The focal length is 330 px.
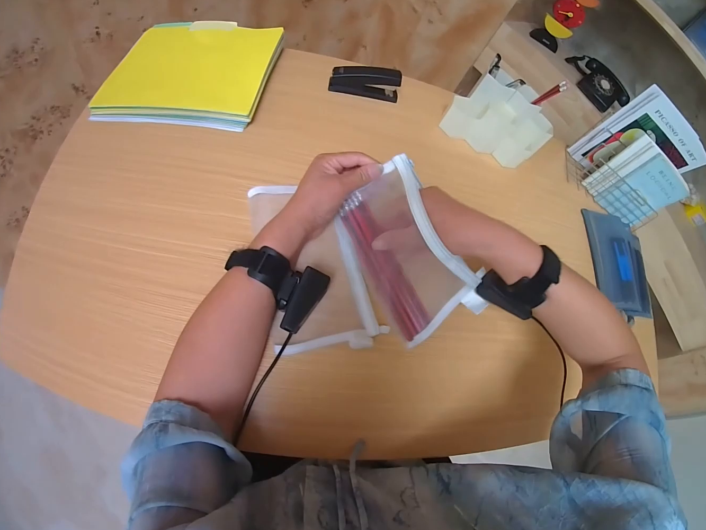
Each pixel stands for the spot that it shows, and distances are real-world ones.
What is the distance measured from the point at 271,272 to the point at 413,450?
0.855 feet

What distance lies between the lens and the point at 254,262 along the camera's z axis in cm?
30.6

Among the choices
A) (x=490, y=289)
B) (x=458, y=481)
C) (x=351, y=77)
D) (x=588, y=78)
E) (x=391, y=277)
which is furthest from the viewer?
(x=588, y=78)

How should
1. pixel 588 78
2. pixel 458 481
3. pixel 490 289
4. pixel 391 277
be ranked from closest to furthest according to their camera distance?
pixel 458 481 → pixel 490 289 → pixel 391 277 → pixel 588 78

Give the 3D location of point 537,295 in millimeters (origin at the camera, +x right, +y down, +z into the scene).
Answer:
(182, 32, 286)

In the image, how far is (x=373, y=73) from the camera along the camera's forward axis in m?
0.467

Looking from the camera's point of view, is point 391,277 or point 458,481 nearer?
point 458,481

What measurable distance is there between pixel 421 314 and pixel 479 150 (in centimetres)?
32.6

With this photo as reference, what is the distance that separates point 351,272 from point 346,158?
0.132m

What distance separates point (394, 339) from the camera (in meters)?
0.363

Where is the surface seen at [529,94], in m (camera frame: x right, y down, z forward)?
(0.299, -0.300, 0.449)

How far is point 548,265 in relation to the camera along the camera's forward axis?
0.274m

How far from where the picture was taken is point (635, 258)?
0.504 meters

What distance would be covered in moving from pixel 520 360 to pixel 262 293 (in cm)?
34.6

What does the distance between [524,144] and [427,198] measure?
31.7 centimetres

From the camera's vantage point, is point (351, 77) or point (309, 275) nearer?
point (309, 275)

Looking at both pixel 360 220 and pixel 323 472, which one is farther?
pixel 360 220

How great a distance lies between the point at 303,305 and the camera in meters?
0.336

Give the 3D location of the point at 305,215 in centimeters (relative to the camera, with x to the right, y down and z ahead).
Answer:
(-4.9, -5.0, 33.0)

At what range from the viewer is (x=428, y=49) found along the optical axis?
43.02 inches

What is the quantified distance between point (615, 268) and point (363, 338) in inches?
20.63

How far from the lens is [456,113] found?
1.585ft

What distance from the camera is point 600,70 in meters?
0.733
